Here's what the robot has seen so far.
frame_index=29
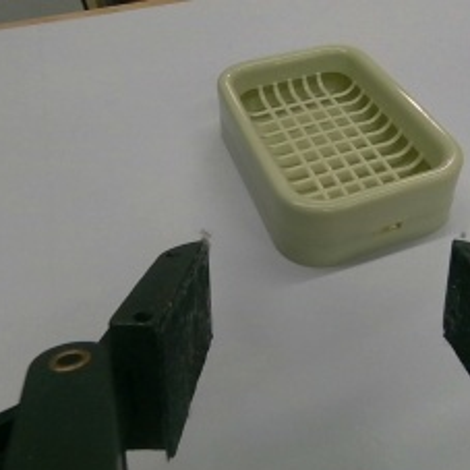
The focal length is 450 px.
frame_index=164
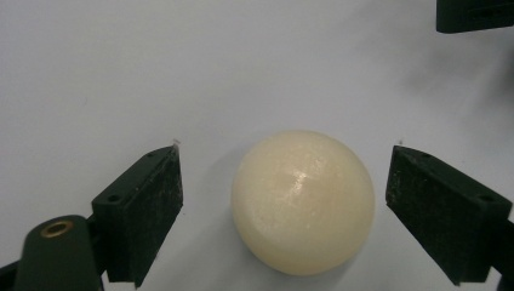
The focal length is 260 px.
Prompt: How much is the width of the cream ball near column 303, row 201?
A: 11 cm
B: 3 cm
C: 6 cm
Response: C

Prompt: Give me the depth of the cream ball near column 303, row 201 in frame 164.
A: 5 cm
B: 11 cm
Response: B

